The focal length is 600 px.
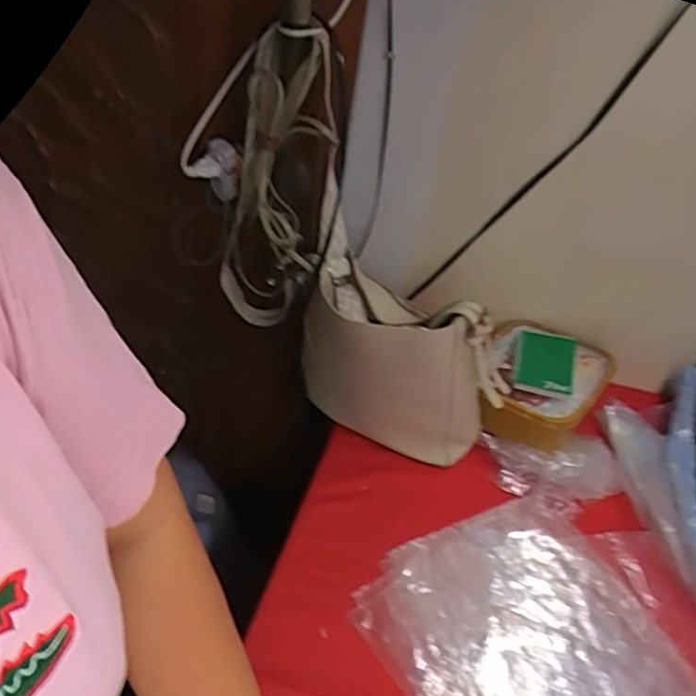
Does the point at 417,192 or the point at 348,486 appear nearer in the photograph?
the point at 348,486

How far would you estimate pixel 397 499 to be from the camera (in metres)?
0.717

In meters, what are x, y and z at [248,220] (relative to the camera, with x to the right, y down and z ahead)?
(-0.116, -0.148, 0.720)

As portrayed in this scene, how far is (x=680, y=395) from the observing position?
31.68 inches

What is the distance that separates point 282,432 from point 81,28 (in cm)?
55.5

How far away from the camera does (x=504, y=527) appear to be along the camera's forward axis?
69.2cm

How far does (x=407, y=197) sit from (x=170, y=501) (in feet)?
2.749

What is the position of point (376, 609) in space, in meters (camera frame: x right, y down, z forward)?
(0.029, 0.267, 0.599)

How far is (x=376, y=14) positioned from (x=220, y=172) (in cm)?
26.3

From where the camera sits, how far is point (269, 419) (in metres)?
0.888

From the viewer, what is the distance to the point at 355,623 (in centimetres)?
58.8

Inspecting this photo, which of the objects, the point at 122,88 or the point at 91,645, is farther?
the point at 122,88

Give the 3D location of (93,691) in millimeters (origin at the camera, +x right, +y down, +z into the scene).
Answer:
(-113, 153, 265)

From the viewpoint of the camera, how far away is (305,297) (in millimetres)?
779

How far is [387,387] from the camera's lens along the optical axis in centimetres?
69.8

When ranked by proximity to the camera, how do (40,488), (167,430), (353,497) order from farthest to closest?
(353,497)
(167,430)
(40,488)

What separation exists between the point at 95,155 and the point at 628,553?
0.818 m

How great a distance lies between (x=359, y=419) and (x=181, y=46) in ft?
1.542

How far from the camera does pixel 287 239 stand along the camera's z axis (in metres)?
0.695

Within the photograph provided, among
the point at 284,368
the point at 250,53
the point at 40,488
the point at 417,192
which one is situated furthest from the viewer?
the point at 417,192

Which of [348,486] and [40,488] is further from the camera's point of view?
[348,486]

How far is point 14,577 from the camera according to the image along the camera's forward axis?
0.225 m

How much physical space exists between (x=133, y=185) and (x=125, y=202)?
0.093ft
